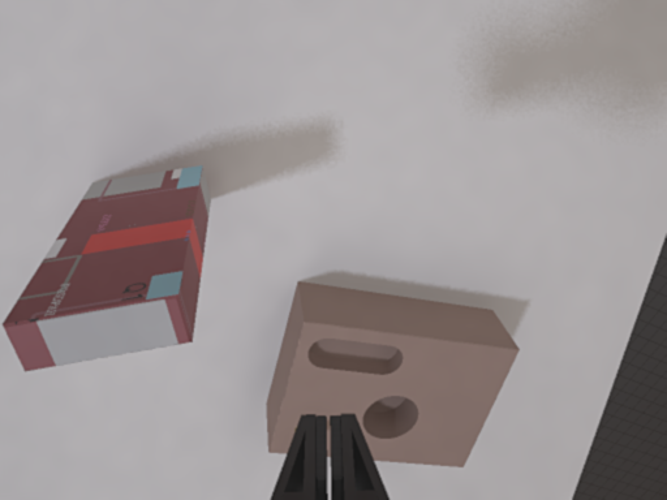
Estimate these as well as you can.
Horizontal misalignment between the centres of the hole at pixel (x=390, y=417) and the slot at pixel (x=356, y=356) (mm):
46
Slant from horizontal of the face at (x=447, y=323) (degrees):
90
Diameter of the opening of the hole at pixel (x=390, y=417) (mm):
30
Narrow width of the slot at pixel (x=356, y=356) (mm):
18
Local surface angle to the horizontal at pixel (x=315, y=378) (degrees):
0
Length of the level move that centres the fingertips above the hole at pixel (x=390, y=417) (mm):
139
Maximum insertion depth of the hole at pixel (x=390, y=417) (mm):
20
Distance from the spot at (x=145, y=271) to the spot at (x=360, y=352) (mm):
140
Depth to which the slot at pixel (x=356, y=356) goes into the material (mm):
10
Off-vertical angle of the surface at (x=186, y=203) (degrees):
0
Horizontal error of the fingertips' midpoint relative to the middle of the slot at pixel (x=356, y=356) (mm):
93
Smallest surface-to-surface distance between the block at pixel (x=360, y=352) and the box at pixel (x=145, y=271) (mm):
62
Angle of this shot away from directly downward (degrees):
29
